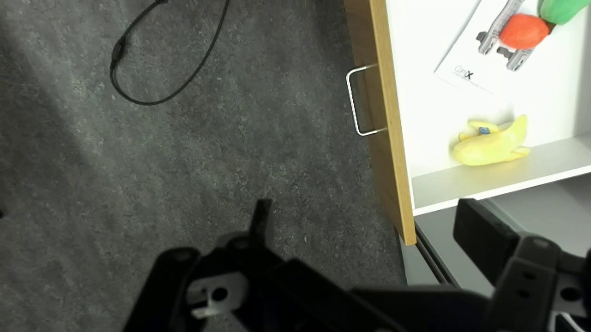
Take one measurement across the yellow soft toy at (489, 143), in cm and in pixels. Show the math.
Physical span ≈ 7.2 cm
Edges: (487, 121), (492, 164)
Apparent span = √((492 - 487)² + (164 - 121)²) = 43 px
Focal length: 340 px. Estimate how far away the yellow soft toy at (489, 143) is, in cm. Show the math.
Depth = focal length × physical span / apparent span = 340 × 7.2 / 43 = 56.9 cm
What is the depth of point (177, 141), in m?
1.39
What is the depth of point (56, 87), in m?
1.26
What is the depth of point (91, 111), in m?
1.31
